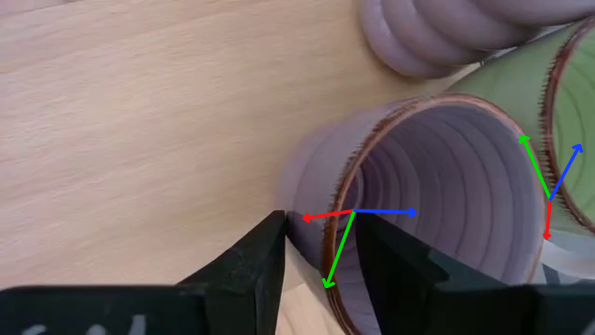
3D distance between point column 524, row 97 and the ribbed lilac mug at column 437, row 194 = 2.0 inches
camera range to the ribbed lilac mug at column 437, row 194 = 5.3 inches
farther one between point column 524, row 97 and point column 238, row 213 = Point column 238, row 213
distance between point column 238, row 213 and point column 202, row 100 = 2.9 inches
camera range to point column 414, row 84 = 8.4 inches
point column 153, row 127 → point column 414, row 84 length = 6.9 inches
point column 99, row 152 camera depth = 6.7 inches
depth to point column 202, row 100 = 7.2 inches
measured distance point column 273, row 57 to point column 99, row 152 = 4.6 inches
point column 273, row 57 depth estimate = 7.6 inches
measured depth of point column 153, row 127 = 7.0 inches
